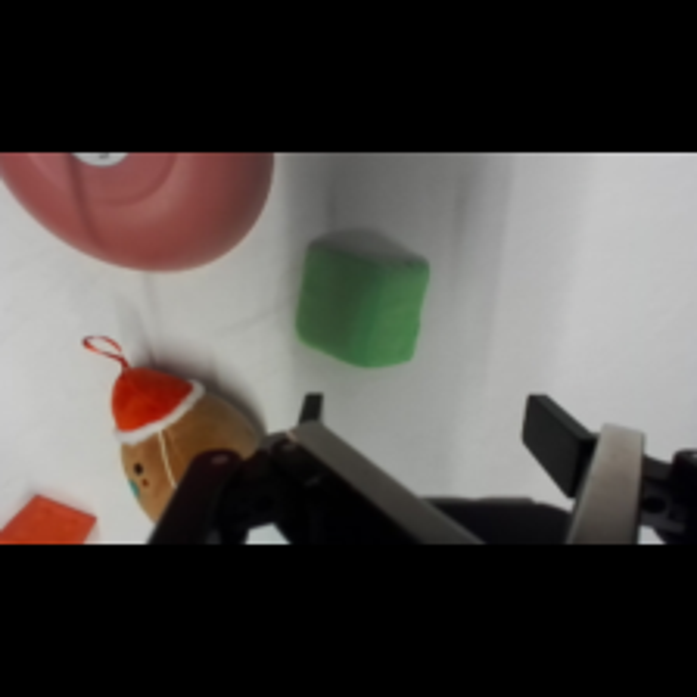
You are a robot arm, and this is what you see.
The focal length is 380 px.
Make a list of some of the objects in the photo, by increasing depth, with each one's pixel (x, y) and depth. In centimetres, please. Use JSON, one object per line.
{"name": "red bowl", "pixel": [129, 210], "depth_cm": 21.9}
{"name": "gingerbread plush toy", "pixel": [163, 421], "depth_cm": 25.5}
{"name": "green cube", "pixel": [359, 309], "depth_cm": 26.3}

